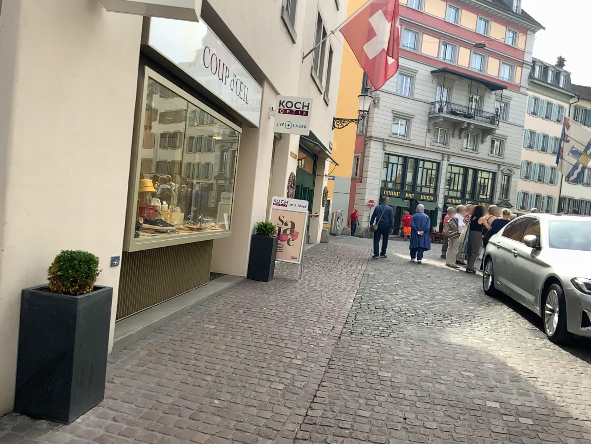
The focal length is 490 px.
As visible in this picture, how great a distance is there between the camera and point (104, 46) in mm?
3229

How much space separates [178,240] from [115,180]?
1275 millimetres

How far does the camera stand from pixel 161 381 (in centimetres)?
335

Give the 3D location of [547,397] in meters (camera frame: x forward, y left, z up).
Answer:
(3.62, -1.89, -1.29)

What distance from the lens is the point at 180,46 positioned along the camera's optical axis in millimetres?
4605

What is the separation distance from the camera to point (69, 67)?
289 centimetres

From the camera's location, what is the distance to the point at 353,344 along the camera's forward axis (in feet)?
15.5

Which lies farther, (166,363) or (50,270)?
(166,363)

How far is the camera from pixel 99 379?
9.62 feet

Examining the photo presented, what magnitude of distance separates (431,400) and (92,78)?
3.14 metres

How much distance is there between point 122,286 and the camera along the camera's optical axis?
4.30 meters

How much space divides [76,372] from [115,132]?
166 centimetres

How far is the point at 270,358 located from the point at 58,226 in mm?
2012

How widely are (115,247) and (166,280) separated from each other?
133 cm

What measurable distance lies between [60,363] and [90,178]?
1195 millimetres

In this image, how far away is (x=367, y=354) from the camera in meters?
4.46

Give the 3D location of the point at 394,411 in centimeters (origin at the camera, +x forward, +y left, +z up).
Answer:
(323, -68, -124)

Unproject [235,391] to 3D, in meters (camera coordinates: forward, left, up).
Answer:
(3.35, 0.38, -1.15)

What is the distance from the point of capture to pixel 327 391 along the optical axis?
3.53 metres

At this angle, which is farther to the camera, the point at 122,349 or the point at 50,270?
the point at 122,349
